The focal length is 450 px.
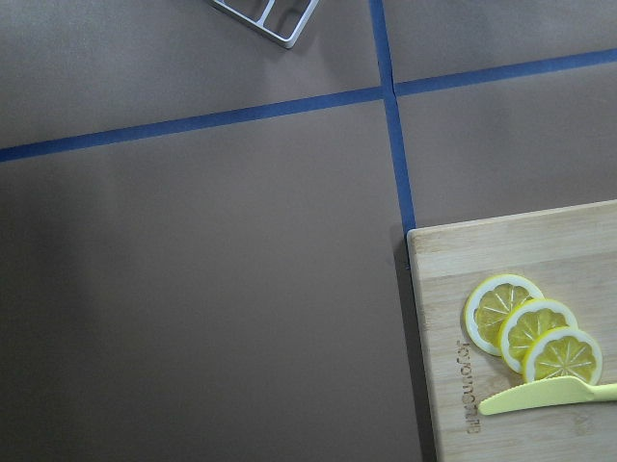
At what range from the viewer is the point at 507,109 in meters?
0.335

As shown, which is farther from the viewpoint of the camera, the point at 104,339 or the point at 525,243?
the point at 104,339

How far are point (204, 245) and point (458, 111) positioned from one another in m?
0.216

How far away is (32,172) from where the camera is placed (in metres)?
0.343

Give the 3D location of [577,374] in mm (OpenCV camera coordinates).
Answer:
(191, 101, 318)

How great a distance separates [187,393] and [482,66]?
333mm

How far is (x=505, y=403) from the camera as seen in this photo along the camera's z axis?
1.057 feet

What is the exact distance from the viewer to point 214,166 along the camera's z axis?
1.116 feet

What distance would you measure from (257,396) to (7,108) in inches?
11.52

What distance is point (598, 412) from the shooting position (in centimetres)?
32.4

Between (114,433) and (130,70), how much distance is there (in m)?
0.279

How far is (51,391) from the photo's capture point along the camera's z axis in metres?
0.346

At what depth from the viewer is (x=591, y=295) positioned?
1.056 ft

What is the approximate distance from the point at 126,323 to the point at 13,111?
18.5 cm

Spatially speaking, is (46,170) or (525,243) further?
(46,170)

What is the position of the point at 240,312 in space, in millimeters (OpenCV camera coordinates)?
(-52, 60, 342)

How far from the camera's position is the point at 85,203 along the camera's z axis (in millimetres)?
343

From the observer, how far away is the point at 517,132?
0.335 m

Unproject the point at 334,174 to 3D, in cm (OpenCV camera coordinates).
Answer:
(1.9, -4.5, 33.9)

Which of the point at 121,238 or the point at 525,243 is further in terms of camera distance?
the point at 121,238

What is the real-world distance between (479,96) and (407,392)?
9.03 inches
